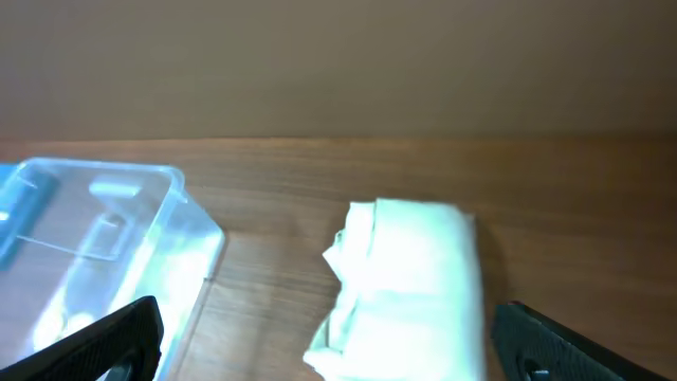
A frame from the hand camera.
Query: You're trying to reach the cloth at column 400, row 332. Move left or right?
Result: right
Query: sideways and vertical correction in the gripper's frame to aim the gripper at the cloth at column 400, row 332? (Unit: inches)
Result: 2.2 in to the right, then 6.5 in down
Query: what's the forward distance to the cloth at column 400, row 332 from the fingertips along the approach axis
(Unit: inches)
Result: about 5.8 in
